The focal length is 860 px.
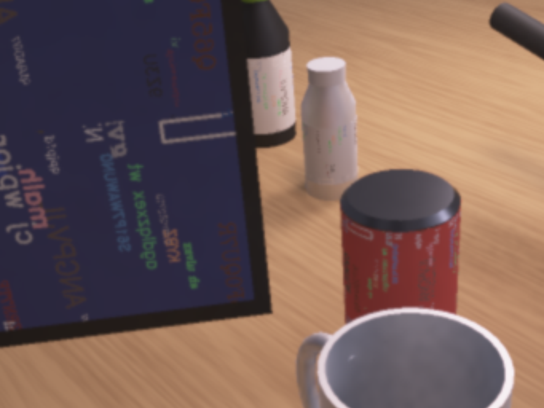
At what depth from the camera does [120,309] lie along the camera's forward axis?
0.439m

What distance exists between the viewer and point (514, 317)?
56.2 centimetres

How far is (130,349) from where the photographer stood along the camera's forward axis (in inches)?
22.22

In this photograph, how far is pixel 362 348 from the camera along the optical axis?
1.324 ft

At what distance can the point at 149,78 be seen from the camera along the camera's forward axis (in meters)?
0.381
